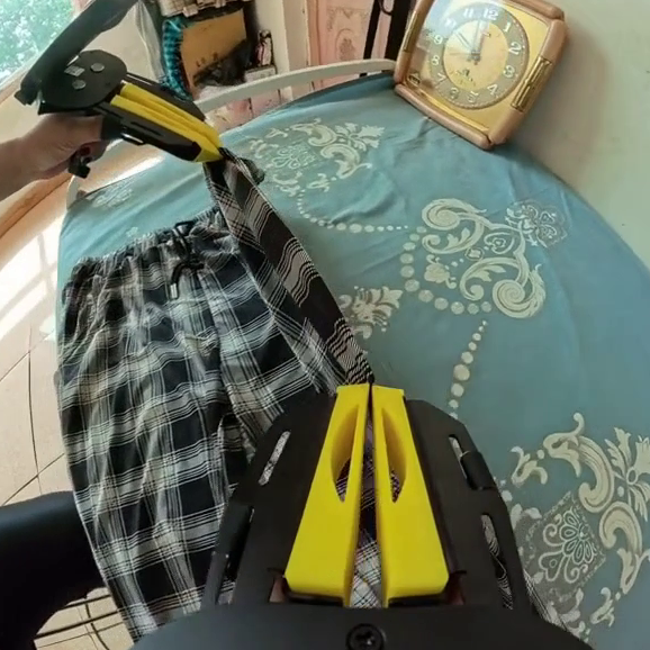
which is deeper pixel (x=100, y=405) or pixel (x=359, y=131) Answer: pixel (x=359, y=131)
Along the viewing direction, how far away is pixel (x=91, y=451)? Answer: 27.5 cm
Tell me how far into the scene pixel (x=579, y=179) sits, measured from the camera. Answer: 41.1 cm
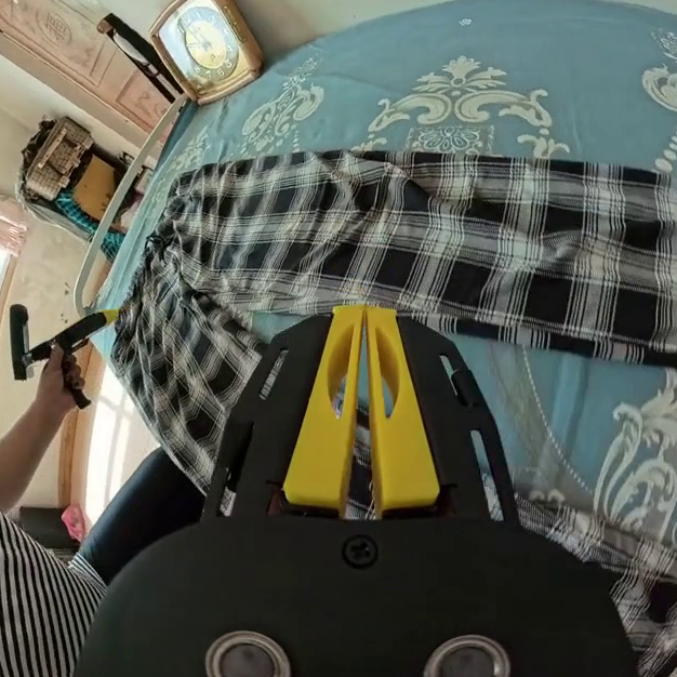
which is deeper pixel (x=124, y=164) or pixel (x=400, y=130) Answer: pixel (x=124, y=164)
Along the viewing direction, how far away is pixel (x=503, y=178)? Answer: 20.8 cm
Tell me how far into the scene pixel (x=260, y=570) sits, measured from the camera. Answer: 4.4 cm
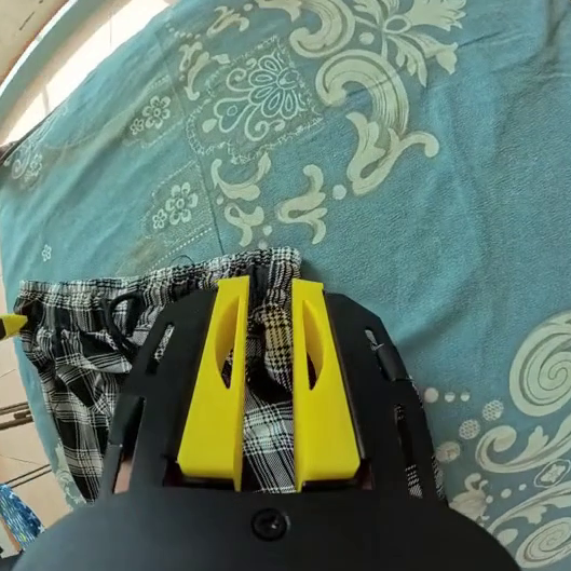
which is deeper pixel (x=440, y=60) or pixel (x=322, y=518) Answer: pixel (x=440, y=60)
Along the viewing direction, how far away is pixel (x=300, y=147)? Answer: 19.2 cm
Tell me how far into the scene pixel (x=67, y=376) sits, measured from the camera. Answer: 24.2 cm
